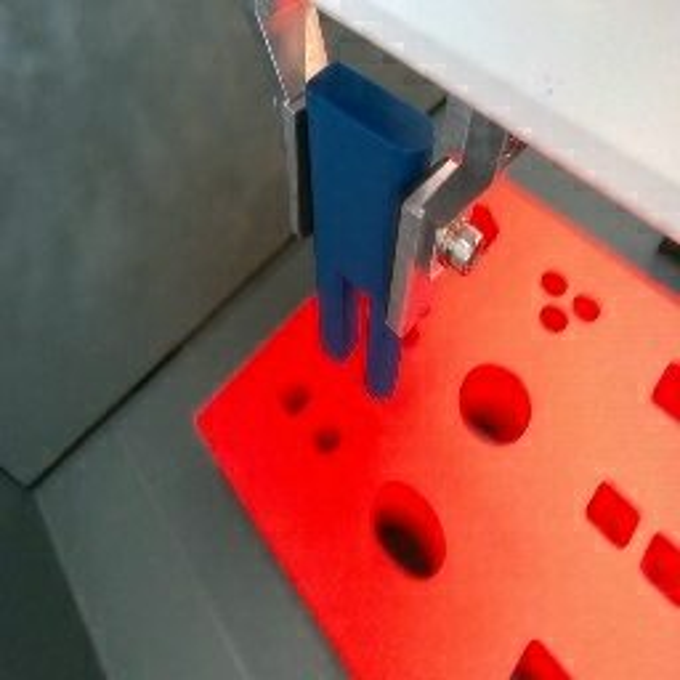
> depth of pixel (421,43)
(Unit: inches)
Around 3.1 in
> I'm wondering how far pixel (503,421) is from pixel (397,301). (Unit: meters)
Around 0.147 m
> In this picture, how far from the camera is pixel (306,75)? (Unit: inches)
Around 4.8 in
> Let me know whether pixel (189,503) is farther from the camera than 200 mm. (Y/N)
Y
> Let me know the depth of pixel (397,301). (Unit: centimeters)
Around 12.4 cm
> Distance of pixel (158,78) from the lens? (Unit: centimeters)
Around 28.2 cm
